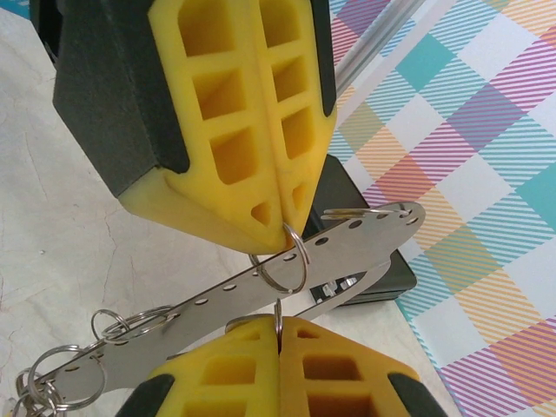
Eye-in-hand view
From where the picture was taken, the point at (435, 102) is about 64.7cm away.
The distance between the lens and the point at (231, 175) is 7.5cm.
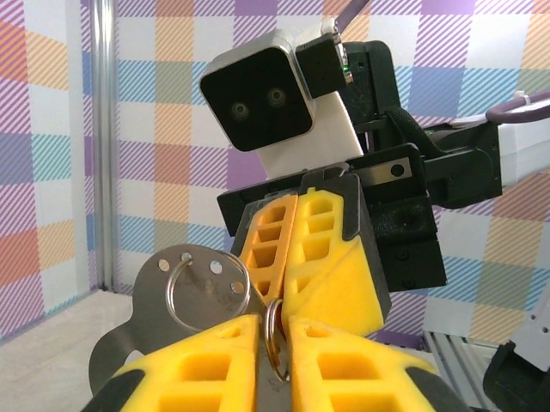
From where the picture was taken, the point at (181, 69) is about 72.1cm away.
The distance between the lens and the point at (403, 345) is 70.4cm.
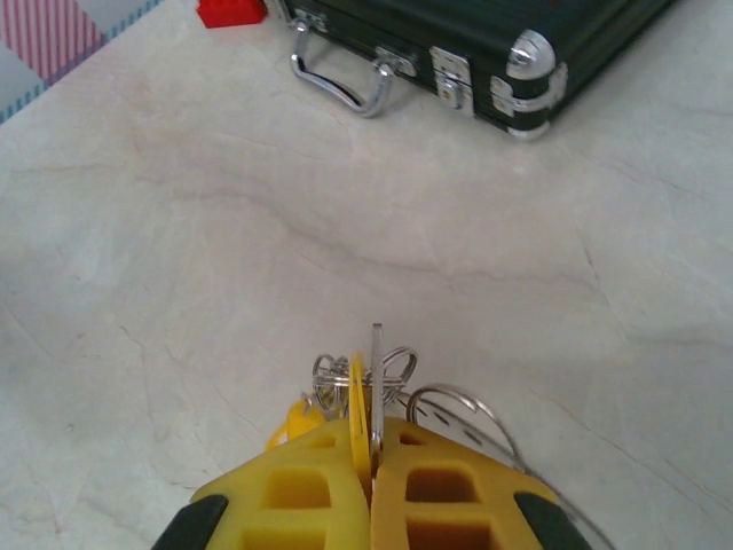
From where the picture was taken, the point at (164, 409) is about 25.2cm away.
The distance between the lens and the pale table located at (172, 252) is 30.7cm.
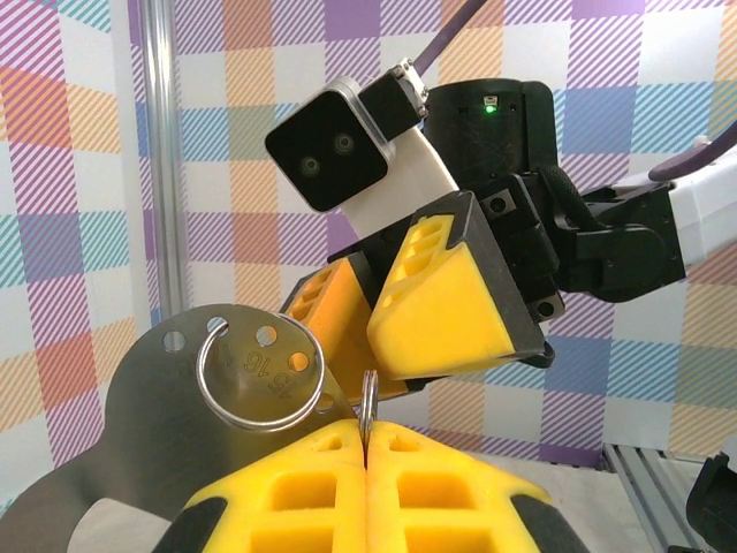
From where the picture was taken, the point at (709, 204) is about 25.5cm away.
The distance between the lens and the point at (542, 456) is 71.1cm.
